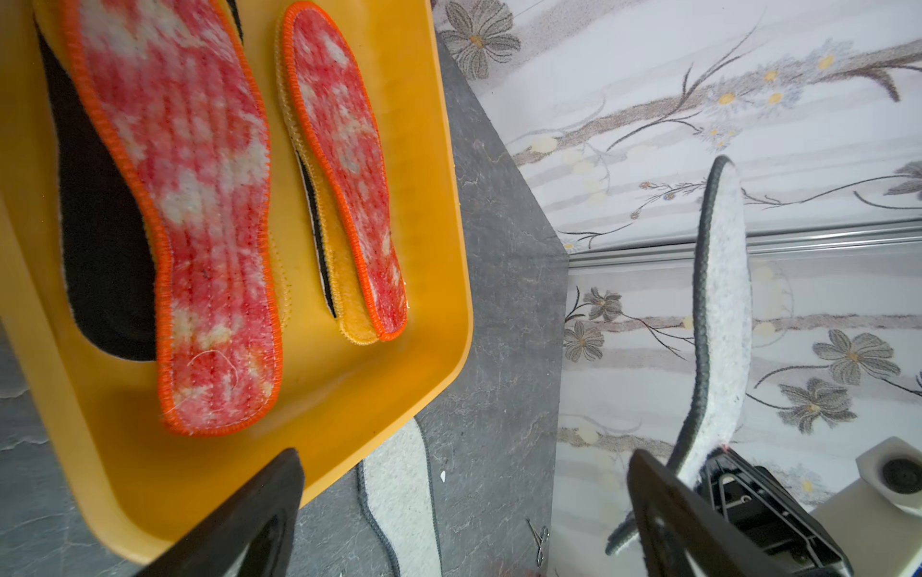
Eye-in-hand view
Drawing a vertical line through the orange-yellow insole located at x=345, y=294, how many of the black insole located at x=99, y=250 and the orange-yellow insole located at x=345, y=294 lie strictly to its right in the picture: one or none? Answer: none
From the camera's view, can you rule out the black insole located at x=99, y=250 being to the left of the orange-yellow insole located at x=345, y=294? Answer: no
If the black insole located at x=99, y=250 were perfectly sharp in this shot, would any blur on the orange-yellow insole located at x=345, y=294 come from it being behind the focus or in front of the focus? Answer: behind the focus
